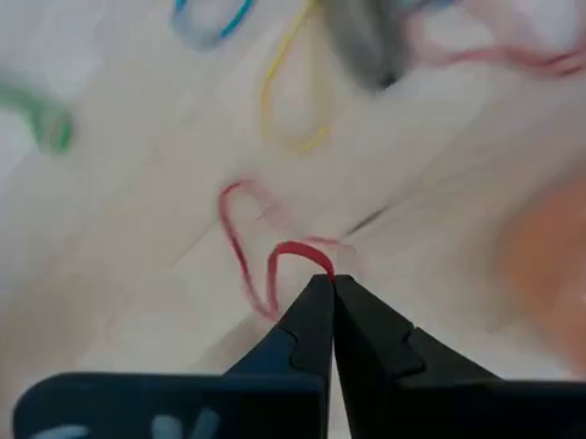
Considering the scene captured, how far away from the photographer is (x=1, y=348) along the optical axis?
0.733 feet

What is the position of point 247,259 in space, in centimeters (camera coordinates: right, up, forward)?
(-2.4, -2.1, 20.7)

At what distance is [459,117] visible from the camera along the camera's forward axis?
0.617ft

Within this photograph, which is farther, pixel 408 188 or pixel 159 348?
pixel 159 348

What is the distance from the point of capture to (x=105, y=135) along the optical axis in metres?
0.196

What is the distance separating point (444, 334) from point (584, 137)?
0.117 m

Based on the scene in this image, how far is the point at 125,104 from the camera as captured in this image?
192 mm

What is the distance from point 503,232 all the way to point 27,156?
0.804ft

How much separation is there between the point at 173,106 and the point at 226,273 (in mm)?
89

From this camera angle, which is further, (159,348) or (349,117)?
(159,348)

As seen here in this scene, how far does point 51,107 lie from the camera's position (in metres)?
0.194

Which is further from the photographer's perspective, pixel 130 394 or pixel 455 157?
pixel 455 157

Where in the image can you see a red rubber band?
(254, 237)

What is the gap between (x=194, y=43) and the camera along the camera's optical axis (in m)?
0.185

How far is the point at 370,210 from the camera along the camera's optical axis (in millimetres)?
199

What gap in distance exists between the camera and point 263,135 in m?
0.193

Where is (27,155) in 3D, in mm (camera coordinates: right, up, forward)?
(-137, 33, 199)

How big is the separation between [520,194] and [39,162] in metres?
0.243
